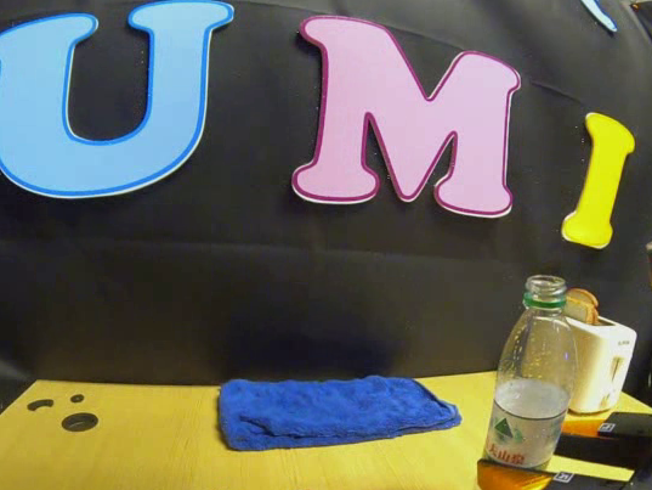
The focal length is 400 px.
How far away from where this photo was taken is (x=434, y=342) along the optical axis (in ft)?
2.09

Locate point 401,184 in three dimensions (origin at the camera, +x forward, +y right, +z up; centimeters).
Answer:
(54.9, 10.7, 10.0)

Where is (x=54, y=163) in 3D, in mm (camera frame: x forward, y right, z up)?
(394, -322, 134)

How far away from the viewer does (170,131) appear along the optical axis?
430 mm

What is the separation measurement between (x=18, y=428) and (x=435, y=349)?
2.223 ft

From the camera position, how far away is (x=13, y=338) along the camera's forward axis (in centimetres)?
45.1

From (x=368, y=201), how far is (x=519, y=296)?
36.1cm

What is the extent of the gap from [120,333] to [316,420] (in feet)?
1.04

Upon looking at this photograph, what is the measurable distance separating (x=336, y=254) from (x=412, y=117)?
0.25 m

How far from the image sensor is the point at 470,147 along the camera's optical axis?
564mm

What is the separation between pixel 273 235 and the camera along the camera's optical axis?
520mm

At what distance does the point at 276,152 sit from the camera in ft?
1.61

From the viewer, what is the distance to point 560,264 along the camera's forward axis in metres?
0.67

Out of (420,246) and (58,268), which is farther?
(420,246)

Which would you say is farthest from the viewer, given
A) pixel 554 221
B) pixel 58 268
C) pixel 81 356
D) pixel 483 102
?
pixel 554 221

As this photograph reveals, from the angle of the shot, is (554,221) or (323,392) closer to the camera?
(323,392)

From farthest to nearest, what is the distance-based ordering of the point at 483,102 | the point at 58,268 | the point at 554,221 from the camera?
the point at 554,221 > the point at 483,102 > the point at 58,268

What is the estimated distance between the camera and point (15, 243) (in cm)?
41.5

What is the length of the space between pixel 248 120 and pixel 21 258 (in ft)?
1.22

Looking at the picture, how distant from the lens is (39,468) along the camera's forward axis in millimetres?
290

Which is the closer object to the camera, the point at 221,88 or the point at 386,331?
the point at 221,88

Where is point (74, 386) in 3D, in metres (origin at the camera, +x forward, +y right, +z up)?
(0.521, -0.419, -0.254)

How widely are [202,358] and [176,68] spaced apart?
46.9 centimetres
